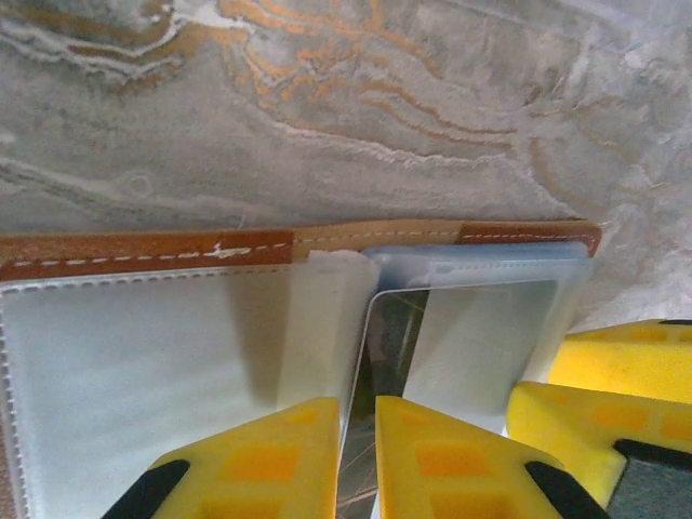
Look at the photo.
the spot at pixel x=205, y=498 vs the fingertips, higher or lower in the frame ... lower
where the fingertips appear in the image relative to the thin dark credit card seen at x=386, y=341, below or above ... below
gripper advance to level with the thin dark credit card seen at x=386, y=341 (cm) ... 0.6
